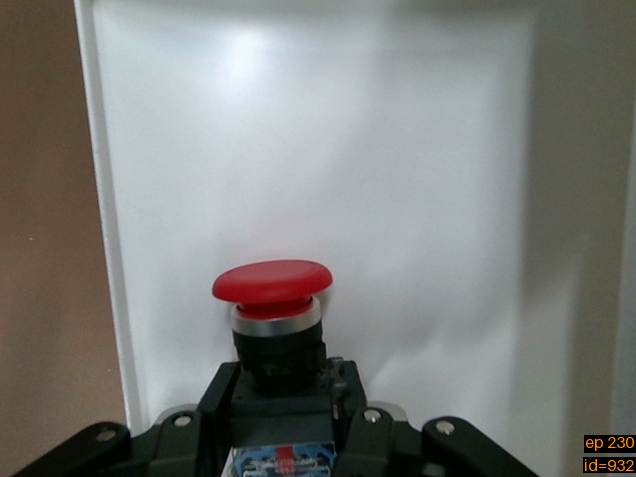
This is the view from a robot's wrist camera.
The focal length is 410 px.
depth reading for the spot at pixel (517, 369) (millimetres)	210
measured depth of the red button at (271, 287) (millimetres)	137
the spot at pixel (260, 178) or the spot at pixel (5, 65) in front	spot at pixel (260, 178)
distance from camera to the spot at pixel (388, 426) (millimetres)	114
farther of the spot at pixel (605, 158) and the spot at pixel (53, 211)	spot at pixel (53, 211)
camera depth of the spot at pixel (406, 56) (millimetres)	183
